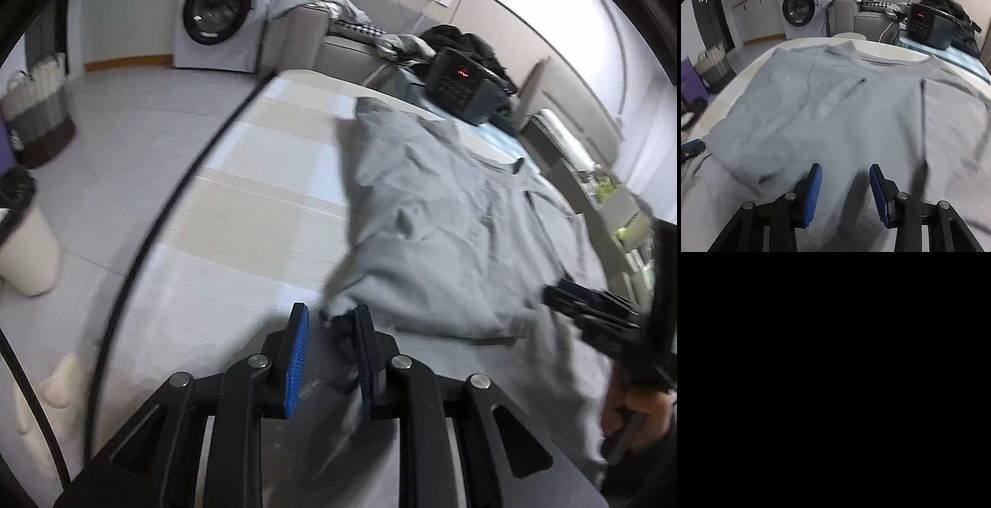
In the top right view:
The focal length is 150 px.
Of the spot at 897,80 and the shirt seen at 862,116, the more remote from the camera is the spot at 897,80.
Of the spot at 895,69 and the spot at 896,123, the more remote from the camera is the spot at 895,69.
Of the spot at 806,51 and the spot at 720,108, the more remote from the camera is the spot at 806,51.
Of the spot at 934,197 and the spot at 937,86, the more remote from the camera is the spot at 937,86.
